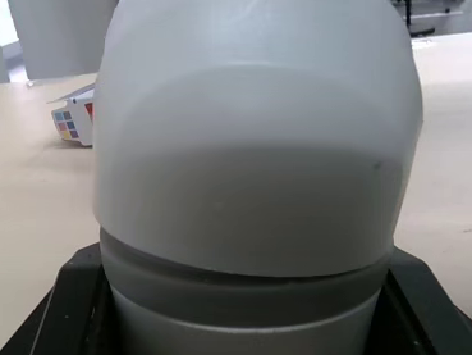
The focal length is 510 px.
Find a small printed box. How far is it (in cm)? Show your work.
Location: (72, 119)
Edge pixels: (70, 141), (72, 92)
Size in the image = √((72 - 70)² + (141 - 92)²) = 49 px
Physical size ≈ 3.6 cm
Distance from the camera = focal length · physical size / size in the image = 510 · 3.6 / 49 = 37.5 cm
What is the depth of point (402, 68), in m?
0.064
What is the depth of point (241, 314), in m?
0.063
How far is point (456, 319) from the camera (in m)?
0.066
